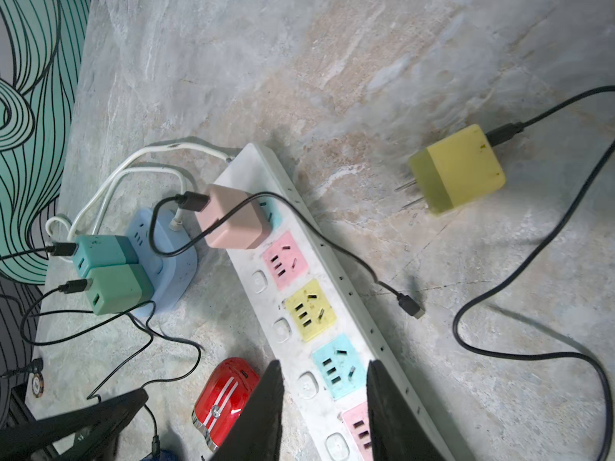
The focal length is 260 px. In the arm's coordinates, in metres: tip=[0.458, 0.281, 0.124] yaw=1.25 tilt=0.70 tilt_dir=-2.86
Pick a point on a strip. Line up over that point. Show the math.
Strip: at (251, 167)
Where the gripper would land: (385, 313)
Offset right in the picture ≈ -0.107 m
Offset up in the picture ≈ 0.112 m
Picture right, in the arm's axes = (cos(yaw), sin(yaw)) = (cos(1.25), sin(1.25)) = (0.315, 0.949)
Picture up, in the arm's axes = (-sin(yaw), cos(yaw)) = (-0.949, 0.315)
Move = offset right × picture right + offset up × picture up = -0.107 × (0.315, 0.949) + 0.112 × (-0.949, 0.315) = (-0.140, -0.066) m
New position = tip + move = (0.458, 0.281) + (-0.140, -0.066) = (0.318, 0.215) m
Distance to move = √((-0.140)² + (-0.066)²) = 0.155 m
Lined up before moving (within 0.02 m)? 0.155 ≥ 0.02, so no
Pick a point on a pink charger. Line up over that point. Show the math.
Pink charger: at (231, 222)
Where the gripper would land: (385, 313)
Offset right in the picture ≈ -0.089 m
Offset up in the picture ≈ 0.062 m
Picture right, in the arm's axes = (cos(yaw), sin(yaw)) = (cos(1.25), sin(1.25)) = (0.315, 0.949)
Picture up, in the arm's axes = (-sin(yaw), cos(yaw)) = (-0.949, 0.315)
Move = offset right × picture right + offset up × picture up = -0.089 × (0.315, 0.949) + 0.062 × (-0.949, 0.315) = (-0.087, -0.065) m
New position = tip + move = (0.458, 0.281) + (-0.087, -0.065) = (0.371, 0.216) m
Distance to move = √((-0.087)² + (-0.065)²) = 0.109 m
Lined up before moving (within 0.02 m)? 0.109 ≥ 0.02, so no
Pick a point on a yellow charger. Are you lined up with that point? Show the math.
Yellow charger: at (457, 169)
Where the gripper would land: (385, 313)
Offset right in the picture ≈ 0.051 m
Offset up in the picture ≈ 0.091 m
Picture right, in the arm's axes = (cos(yaw), sin(yaw)) = (cos(1.25), sin(1.25)) = (0.315, 0.949)
Picture up, in the arm's axes = (-sin(yaw), cos(yaw)) = (-0.949, 0.315)
Move = offset right × picture right + offset up × picture up = 0.051 × (0.315, 0.949) + 0.091 × (-0.949, 0.315) = (-0.070, 0.077) m
New position = tip + move = (0.458, 0.281) + (-0.070, 0.077) = (0.388, 0.358) m
Distance to move = √((-0.070)² + 0.077²) = 0.104 m
Lined up (within 0.02 m)? 0.104 ≥ 0.02, so no
